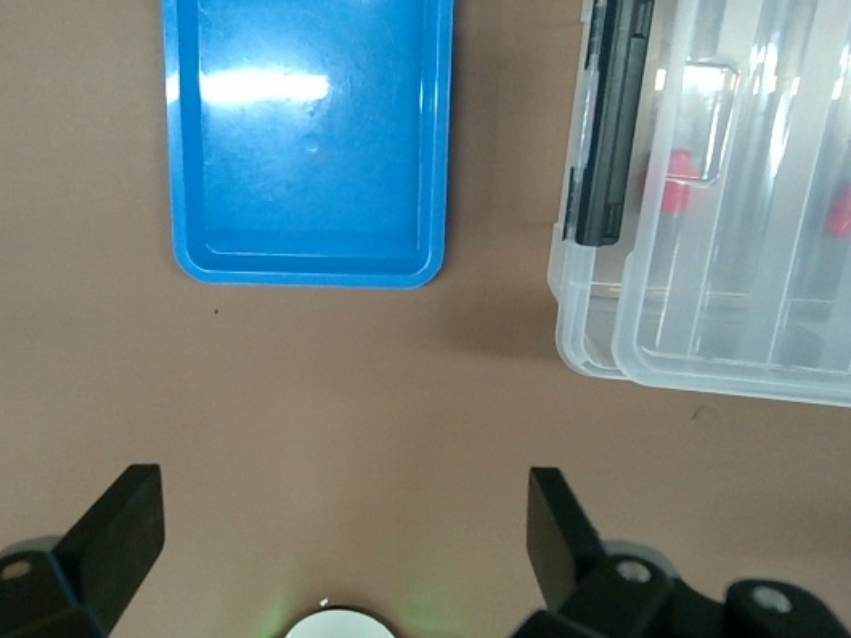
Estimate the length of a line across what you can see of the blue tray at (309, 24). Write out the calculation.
Real span ≈ 26.1 cm
Edges: (168, 101), (449, 104)
Apparent span = √((449 - 168)² + (104 - 101)²) = 281 px
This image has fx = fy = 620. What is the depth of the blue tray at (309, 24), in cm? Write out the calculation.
Depth = focal length × real span / apparent span = 620 × 26.1 / 281 = 57.6 cm
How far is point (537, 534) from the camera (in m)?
0.142
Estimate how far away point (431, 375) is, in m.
0.657
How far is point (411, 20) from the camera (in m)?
0.582
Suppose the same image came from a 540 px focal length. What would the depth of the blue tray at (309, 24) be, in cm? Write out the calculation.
Depth = focal length × real span / apparent span = 540 × 26.1 / 281 = 50.2 cm
